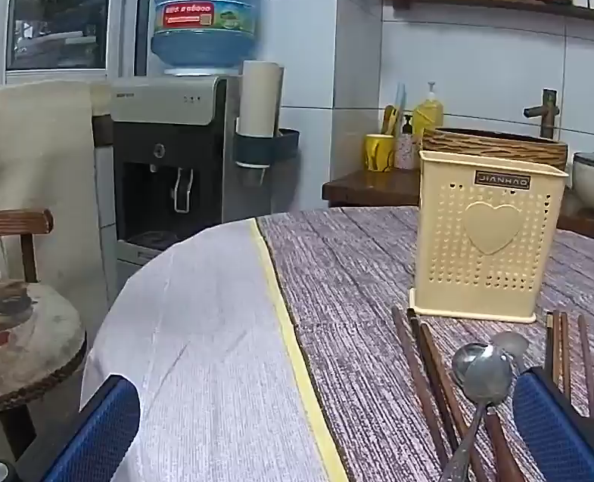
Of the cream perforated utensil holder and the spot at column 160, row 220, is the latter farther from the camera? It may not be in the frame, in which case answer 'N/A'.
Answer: Yes
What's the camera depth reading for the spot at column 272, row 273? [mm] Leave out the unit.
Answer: 534
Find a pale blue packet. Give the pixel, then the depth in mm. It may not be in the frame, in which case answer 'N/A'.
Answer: N/A
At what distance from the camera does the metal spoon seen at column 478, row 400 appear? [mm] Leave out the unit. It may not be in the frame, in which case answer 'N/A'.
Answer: 299
